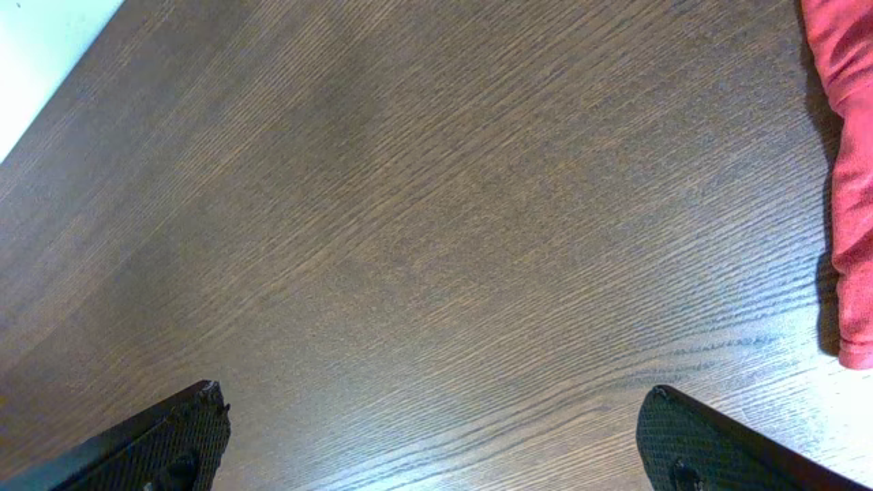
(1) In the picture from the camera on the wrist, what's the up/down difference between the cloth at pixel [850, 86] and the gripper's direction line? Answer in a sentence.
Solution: You need 2 inches up.
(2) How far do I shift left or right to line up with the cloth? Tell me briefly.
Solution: 7 inches right, approximately.
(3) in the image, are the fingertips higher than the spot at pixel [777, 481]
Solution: Yes.
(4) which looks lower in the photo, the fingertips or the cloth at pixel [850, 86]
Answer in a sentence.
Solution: In the photo, the fingertips appear lower than the cloth at pixel [850, 86].
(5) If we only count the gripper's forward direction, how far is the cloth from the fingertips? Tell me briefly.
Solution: Estimated 5 inches.
